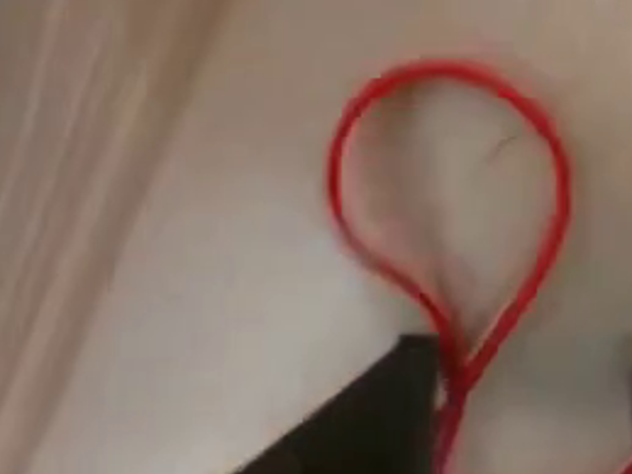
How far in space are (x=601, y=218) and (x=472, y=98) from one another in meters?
0.02

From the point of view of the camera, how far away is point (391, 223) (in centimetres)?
8.2

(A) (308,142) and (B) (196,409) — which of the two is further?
(B) (196,409)

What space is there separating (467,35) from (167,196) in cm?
3.5

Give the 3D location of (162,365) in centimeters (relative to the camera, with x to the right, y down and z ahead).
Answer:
(-1.8, 1.5, 9.9)

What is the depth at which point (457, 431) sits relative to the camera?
0.10m

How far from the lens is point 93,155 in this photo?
8.2cm

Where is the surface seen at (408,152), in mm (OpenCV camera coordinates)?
(9, -8, 76)

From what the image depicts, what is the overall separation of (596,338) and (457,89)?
0.116 feet

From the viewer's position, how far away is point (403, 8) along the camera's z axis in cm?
6.8

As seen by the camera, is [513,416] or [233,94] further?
[513,416]

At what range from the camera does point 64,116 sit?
0.08m

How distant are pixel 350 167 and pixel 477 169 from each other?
12 mm

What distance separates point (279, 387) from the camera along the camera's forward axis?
9.9cm

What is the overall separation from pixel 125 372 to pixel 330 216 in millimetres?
35

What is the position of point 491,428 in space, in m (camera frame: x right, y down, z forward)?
(0.022, 0.024, 0.099)

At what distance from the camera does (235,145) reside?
7.9cm

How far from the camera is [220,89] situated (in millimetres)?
75

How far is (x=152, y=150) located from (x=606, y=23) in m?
0.04

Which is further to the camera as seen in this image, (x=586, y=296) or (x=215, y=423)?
(x=215, y=423)

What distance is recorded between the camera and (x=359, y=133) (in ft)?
0.25
